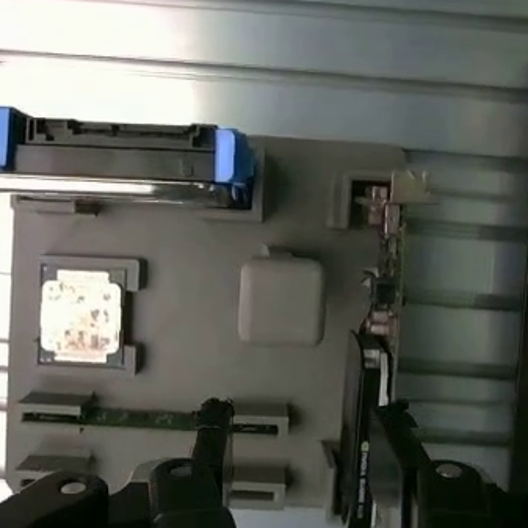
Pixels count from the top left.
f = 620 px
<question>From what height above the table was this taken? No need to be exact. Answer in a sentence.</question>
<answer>It's 35cm up.</answer>
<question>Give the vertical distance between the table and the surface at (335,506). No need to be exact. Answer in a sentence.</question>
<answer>Its height is 5cm.</answer>
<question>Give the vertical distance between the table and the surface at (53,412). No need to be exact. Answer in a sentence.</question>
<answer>It's 3cm up.</answer>
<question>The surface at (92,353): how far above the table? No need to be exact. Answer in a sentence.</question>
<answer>Its height is 2cm.</answer>
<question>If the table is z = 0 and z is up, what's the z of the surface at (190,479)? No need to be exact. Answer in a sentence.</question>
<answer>It's 25cm up.</answer>
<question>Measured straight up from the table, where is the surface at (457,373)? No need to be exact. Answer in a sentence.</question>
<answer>Its height is 0cm.</answer>
